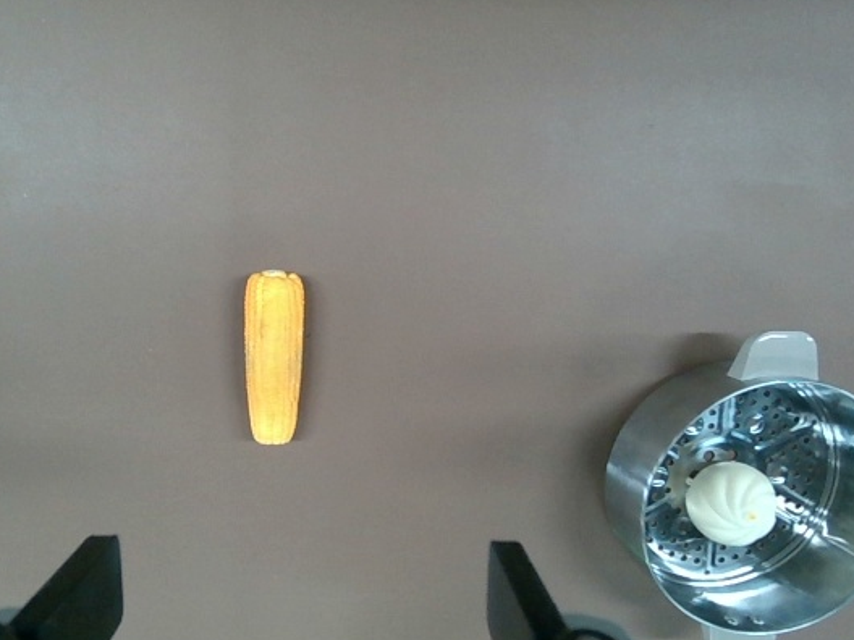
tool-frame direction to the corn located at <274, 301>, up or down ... up
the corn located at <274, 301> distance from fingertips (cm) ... 38
